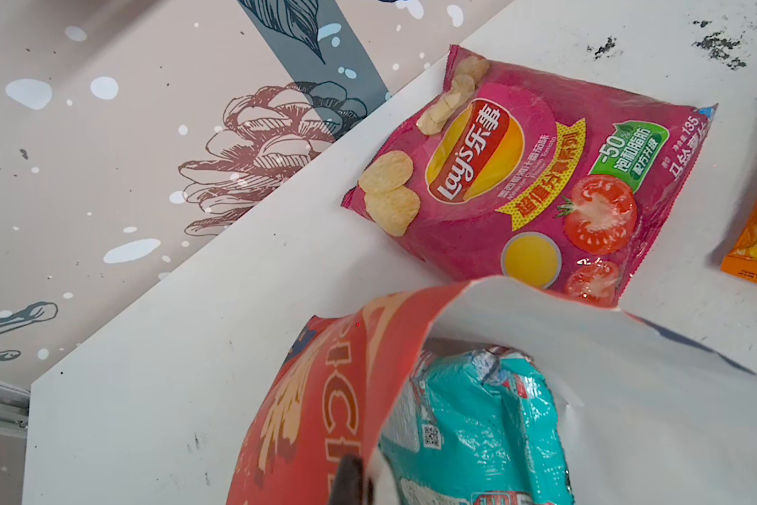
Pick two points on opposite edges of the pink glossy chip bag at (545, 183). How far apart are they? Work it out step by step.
Actual size ≈ 24.4 cm
Edges: (383, 145), (668, 212)
Size in the image = √((668 - 383)² + (212 - 145)²) = 293 px
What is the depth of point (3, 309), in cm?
53.4
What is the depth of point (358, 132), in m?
0.550
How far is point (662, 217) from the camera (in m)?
0.318
